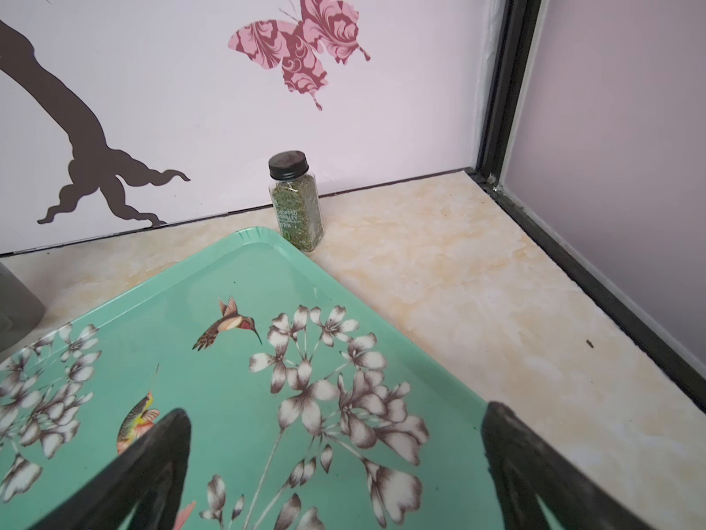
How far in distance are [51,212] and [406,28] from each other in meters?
0.60

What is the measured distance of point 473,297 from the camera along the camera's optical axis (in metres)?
0.30

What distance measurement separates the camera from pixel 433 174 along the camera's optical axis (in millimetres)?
515

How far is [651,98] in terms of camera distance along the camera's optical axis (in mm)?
275

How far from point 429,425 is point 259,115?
0.42m

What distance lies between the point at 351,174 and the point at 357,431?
1.226ft

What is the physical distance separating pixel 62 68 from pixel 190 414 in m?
0.44

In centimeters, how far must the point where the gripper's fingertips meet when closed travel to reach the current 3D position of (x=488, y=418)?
4.9

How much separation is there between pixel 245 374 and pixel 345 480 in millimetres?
111

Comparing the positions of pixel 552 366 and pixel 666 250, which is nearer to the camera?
pixel 552 366

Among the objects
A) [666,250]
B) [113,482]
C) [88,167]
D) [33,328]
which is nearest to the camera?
[113,482]

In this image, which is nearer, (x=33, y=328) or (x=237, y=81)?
(x=33, y=328)

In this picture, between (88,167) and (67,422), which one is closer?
(67,422)

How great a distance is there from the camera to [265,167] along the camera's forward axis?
1.530 ft

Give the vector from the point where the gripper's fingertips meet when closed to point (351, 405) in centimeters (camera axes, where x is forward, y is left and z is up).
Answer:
(13.2, -0.5, -5.2)

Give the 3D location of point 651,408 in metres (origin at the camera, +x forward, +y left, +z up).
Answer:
(0.217, -0.200, -0.089)

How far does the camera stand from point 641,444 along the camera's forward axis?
0.669ft

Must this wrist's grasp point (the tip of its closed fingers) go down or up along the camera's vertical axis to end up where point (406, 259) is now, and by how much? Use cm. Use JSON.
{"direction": "up", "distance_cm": 5.3}

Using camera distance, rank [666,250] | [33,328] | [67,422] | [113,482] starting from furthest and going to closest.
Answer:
[33,328]
[666,250]
[67,422]
[113,482]

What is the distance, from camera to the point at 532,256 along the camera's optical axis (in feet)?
1.07

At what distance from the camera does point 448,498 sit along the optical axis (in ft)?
0.61

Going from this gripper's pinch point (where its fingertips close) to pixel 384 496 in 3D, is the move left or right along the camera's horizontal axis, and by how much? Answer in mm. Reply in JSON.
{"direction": "right", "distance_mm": 26}

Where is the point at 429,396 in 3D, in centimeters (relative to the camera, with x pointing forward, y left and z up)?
(22.9, -5.6, -9.1)

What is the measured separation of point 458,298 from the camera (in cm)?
29.6

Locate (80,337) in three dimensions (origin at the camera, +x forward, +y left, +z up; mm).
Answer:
(297, 286, -71)

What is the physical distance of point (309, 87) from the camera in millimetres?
417

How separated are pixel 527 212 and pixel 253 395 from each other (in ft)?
1.42
